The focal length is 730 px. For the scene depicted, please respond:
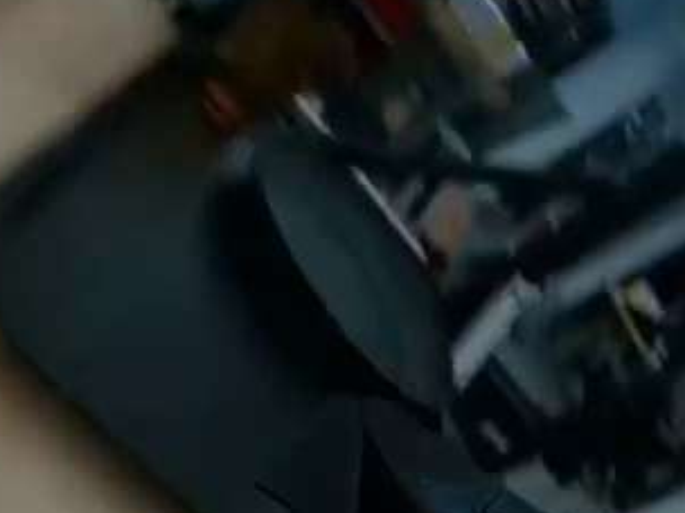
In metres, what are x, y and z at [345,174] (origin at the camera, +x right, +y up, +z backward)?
(0.002, 0.085, -0.775)

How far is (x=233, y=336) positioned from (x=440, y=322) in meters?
0.388

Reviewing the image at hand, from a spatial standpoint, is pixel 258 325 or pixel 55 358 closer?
pixel 55 358

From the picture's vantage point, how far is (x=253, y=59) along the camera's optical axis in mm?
621

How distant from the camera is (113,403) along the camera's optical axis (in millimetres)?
305

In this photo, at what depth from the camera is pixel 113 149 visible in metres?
0.433

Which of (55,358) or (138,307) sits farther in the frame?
(138,307)

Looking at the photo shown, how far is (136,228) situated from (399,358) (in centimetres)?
29.0

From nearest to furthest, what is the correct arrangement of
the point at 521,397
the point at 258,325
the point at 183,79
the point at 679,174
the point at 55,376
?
the point at 55,376 → the point at 258,325 → the point at 183,79 → the point at 679,174 → the point at 521,397

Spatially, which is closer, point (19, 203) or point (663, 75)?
point (19, 203)

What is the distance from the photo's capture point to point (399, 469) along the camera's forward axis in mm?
79

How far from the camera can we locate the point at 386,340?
2.040 feet

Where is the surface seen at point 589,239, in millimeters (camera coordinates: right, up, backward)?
(249, 16, -760)

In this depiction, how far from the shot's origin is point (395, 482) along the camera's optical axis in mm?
78

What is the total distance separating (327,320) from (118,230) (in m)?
0.157

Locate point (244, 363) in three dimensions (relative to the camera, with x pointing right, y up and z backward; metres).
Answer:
(-0.057, -0.063, -0.419)

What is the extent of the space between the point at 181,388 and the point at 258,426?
0.194 ft

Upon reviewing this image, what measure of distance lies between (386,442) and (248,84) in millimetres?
563

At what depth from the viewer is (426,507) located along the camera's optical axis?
0.231ft

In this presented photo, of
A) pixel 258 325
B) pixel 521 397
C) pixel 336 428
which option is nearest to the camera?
pixel 336 428

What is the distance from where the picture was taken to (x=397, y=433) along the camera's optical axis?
0.296ft

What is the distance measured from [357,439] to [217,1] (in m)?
0.650

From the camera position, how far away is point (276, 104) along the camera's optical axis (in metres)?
0.634
